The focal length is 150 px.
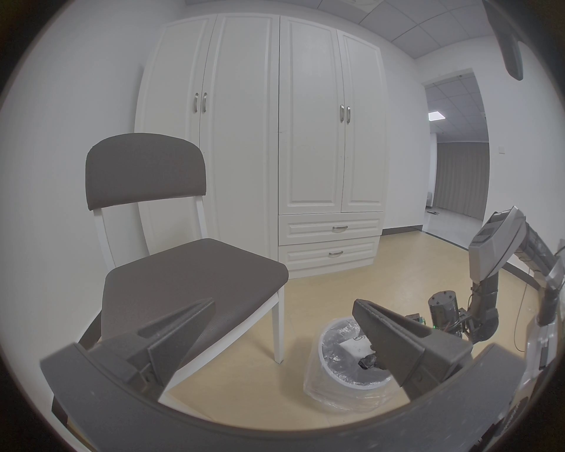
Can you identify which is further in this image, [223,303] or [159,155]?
[159,155]

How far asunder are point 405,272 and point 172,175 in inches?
60.01

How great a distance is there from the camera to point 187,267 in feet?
1.077

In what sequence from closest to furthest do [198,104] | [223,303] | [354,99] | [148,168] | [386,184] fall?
[223,303] → [148,168] → [198,104] → [354,99] → [386,184]

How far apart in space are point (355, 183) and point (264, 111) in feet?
2.212

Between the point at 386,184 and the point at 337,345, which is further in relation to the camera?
the point at 386,184

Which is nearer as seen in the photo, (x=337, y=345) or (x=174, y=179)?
(x=337, y=345)

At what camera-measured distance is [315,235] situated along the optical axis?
920mm

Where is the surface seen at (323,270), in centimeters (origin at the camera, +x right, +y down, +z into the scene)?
(28.8, 30.8, 103.1)

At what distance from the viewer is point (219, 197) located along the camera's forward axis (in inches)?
29.30

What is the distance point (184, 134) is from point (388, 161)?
1.269 m

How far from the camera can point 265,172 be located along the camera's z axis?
759 millimetres

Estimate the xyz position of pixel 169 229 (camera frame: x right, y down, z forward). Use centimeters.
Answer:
(-61.8, 1.5, 72.3)

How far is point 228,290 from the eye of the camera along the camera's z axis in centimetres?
26.3

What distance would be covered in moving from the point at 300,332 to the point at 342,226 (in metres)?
0.656

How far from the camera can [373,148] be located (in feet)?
2.748

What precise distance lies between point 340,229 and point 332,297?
0.418m

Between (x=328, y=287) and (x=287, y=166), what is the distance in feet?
2.491

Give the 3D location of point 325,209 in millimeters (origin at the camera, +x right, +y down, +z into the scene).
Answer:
(256, -103, 889)

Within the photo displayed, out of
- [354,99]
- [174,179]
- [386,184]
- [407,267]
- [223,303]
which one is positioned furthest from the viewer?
[407,267]

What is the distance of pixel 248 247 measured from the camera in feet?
2.829

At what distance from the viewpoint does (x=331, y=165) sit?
820 millimetres

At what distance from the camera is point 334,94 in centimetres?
68.9
